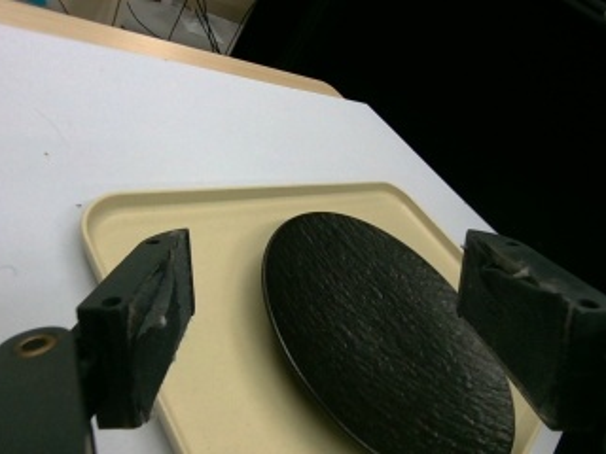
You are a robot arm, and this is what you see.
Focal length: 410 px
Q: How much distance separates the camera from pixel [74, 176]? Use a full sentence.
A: The distance from the camera to pixel [74, 176] is 25.3 centimeters.
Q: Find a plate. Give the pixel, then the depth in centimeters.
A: [383, 320], 30.0 centimeters
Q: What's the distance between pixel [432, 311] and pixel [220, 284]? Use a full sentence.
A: The distance from pixel [432, 311] to pixel [220, 284] is 18.0 centimeters.
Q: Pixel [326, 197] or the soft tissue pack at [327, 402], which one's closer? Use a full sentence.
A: I'd need a view that shows the soft tissue pack, and this one doesn't.
